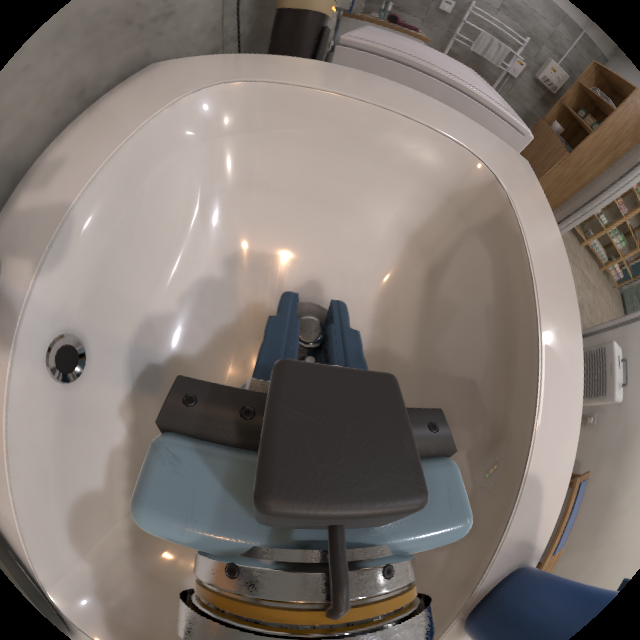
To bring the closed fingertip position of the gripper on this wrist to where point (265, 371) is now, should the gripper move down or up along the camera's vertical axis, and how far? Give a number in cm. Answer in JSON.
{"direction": "down", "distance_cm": 2.4}

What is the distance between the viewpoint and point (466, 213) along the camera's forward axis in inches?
6.12

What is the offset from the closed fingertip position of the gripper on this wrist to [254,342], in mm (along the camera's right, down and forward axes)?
(-42, 20, 15)

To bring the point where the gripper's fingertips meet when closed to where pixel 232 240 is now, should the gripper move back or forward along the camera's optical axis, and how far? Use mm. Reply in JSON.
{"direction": "forward", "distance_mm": 23}

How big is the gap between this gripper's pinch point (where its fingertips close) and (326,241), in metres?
0.067

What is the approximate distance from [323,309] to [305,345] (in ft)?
0.128

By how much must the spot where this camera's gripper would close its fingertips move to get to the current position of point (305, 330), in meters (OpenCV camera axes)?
(-0.003, 0.010, -0.011)

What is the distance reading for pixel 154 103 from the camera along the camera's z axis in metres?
0.095

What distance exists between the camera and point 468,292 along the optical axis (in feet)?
0.486

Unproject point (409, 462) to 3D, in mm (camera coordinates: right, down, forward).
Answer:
(17, 27, 39)

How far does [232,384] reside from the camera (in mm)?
163

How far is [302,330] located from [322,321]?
0.028 metres

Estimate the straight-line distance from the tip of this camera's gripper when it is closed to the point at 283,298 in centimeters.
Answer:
2.6

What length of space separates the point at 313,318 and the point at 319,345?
0.95 inches

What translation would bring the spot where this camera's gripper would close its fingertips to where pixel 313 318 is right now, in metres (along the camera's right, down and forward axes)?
(0.002, 0.003, -0.008)

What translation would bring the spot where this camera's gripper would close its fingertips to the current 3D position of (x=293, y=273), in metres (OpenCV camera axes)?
(-0.015, -0.032, 0.029)

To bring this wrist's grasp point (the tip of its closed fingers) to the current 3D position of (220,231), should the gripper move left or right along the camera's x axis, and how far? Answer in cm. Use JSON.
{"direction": "left", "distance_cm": 7.4}

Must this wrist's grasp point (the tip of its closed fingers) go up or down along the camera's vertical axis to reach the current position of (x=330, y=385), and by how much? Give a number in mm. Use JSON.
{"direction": "down", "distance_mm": 18}

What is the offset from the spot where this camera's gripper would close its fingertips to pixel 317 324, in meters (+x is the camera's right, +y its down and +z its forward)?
(0.004, 0.007, -0.009)

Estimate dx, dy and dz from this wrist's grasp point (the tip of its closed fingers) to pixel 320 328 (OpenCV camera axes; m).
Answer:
(0.006, 0.009, -0.009)
